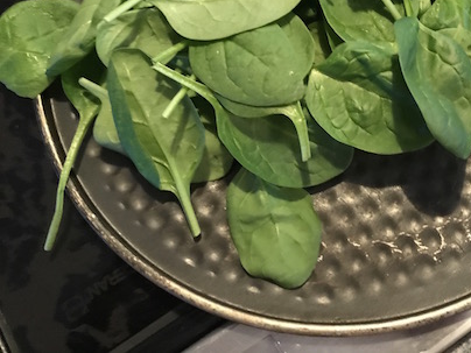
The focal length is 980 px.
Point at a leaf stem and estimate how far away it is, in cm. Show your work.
Position in the image: (67, 174)
Edges: (46, 249), (91, 111)
Span in the image = √((91 - 46)² + (249 - 111)²) = 145 px
True span ≈ 6.7 cm
Depth = focal length · true span / span in the image = 980 · 6.7 / 145 = 45.3 cm
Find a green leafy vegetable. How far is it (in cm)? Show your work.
Position in the image: (273, 230)
Edges: (238, 173), (304, 281)
Span in the image = √((304 - 238)² + (281 - 173)²) = 127 px
True span ≈ 5.8 cm
Depth = focal length · true span / span in the image = 980 · 5.8 / 127 = 44.8 cm
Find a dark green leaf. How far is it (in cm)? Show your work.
Position in the image: (438, 83)
Edges: (410, 16), (469, 154)
Span in the image = √((469 - 410)² + (154 - 16)²) = 150 px
True span ≈ 6.6 cm
Depth = focal length · true span / span in the image = 980 · 6.6 / 150 = 43.1 cm
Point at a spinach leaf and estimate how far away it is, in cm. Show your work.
Position in the image: (273, 145)
Edges: (154, 65), (336, 175)
Span in the image = √((336 - 154)² + (175 - 65)²) = 213 px
True span ≈ 9.5 cm
Depth = focal length · true span / span in the image = 980 · 9.5 / 213 = 43.7 cm
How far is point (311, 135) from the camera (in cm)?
44.0
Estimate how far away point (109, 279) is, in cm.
49.8
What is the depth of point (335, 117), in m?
0.433
